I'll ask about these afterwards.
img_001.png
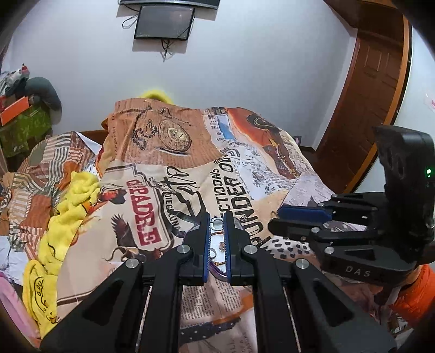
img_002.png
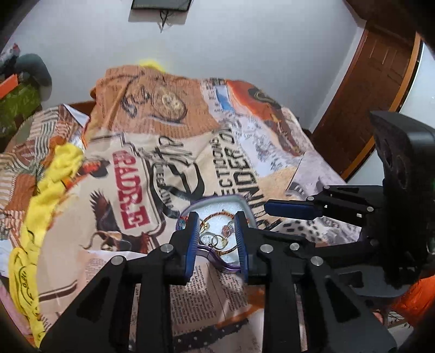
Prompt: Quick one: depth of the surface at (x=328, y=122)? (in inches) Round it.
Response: 68 in

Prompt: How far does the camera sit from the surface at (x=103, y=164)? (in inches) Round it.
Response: 9 in

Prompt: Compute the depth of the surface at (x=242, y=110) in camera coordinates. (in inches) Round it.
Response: 24 in

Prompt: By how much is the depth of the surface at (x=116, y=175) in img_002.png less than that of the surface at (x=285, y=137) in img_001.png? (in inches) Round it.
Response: 20 in

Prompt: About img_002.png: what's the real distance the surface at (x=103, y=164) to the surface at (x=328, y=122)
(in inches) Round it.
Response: 90 in

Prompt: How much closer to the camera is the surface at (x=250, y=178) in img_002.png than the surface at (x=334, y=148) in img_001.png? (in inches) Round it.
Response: 57 in

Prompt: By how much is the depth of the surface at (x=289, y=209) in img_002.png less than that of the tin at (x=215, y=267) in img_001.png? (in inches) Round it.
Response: 2 in

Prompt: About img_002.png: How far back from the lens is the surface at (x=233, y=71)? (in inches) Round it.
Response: 49 in

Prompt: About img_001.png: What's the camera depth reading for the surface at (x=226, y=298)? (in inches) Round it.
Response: 7 in

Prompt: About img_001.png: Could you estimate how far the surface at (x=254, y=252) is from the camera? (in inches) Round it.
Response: 3 in

